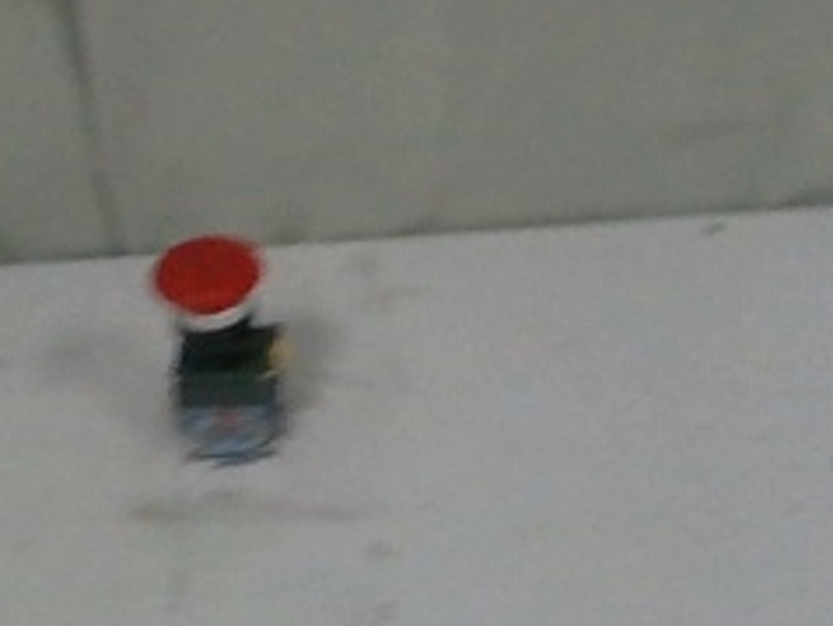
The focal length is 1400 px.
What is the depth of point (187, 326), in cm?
46.3
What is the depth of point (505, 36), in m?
0.517
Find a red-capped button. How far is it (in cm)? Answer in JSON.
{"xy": [208, 274], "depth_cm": 46.6}
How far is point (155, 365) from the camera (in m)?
0.544
